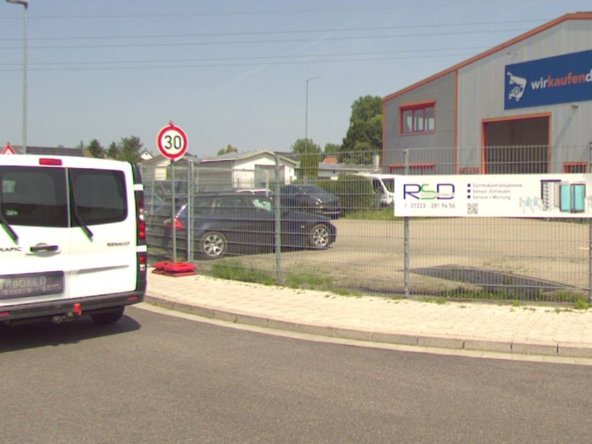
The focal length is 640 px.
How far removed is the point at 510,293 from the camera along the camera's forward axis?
28.1 ft

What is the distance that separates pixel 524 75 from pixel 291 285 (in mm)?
21393

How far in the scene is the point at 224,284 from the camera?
35.7 feet

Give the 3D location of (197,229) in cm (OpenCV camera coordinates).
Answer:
(-175, 12, 1223)

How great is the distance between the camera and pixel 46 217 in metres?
9.05

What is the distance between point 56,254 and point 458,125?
89.0 ft

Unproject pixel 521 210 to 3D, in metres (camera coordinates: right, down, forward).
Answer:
(2.93, -0.14, 7.94)

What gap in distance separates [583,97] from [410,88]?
11.3m

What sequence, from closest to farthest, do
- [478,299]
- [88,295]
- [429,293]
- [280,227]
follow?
[88,295] < [478,299] < [429,293] < [280,227]

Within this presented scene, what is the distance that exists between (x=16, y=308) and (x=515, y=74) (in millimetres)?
25957

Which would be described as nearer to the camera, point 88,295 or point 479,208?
point 88,295

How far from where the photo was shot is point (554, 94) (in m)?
26.0

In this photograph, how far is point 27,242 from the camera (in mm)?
6459

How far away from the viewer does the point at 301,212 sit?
10.0 meters

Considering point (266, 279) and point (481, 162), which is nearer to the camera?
point (266, 279)

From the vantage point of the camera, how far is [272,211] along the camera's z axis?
1038 cm

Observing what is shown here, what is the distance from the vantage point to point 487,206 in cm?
814

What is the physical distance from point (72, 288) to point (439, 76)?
2831 centimetres

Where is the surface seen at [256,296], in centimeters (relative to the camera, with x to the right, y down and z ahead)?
(-53, 104, 957)

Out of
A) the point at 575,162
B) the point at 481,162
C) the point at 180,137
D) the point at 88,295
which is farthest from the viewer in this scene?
the point at 481,162

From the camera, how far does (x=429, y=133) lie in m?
33.1

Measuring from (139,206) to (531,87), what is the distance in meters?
23.5

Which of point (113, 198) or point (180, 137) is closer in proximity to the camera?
point (113, 198)
